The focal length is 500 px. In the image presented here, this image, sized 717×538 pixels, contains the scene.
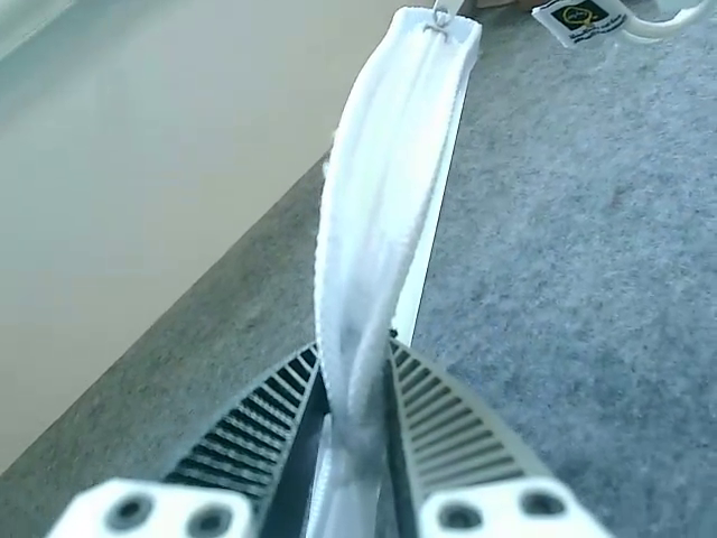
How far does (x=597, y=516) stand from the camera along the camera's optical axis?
0.679 ft

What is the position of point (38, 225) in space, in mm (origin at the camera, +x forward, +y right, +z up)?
(416, -262, 35)

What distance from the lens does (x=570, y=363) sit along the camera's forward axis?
254 millimetres

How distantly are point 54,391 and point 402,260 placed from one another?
0.487 m

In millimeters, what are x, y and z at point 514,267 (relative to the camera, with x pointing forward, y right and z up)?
(314, 97, 1)

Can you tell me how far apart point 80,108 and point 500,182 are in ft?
1.093

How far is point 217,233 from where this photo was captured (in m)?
0.520

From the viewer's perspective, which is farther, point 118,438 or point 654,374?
point 118,438

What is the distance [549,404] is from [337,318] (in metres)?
0.175

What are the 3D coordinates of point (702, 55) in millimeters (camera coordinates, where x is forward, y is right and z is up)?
(353, 242, 150)

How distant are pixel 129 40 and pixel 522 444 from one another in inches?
17.72

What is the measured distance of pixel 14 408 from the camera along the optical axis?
0.460 meters

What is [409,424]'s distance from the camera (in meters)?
0.094

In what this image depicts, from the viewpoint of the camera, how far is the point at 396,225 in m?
0.111

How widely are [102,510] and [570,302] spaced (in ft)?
0.839

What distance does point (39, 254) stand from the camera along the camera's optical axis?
0.425 meters

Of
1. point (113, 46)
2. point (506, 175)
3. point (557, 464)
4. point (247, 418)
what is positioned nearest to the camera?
point (247, 418)

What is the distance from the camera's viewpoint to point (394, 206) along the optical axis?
0.369ft

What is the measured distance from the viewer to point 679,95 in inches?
13.37

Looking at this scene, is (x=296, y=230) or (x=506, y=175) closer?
(x=506, y=175)

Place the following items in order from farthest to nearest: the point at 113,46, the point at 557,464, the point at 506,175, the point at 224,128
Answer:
the point at 224,128 > the point at 113,46 > the point at 506,175 > the point at 557,464
